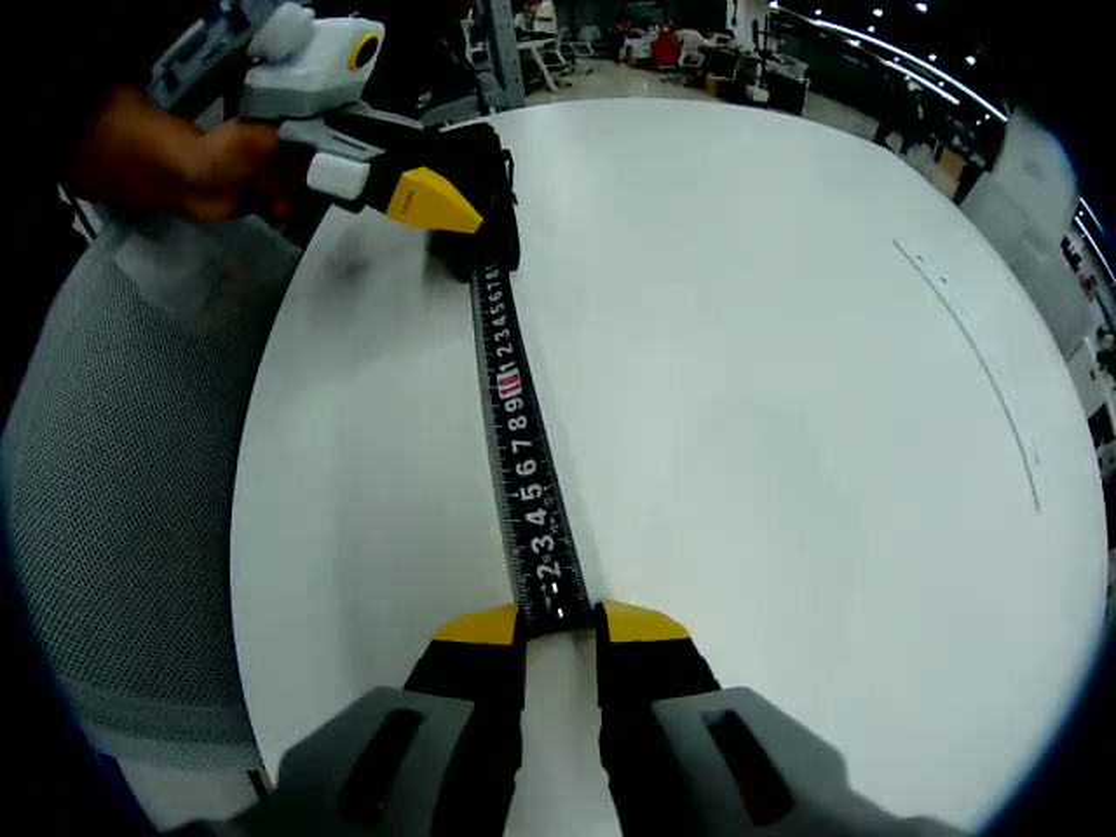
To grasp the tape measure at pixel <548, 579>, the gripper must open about 23 millimetres.
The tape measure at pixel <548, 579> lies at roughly 119 millimetres from the camera.
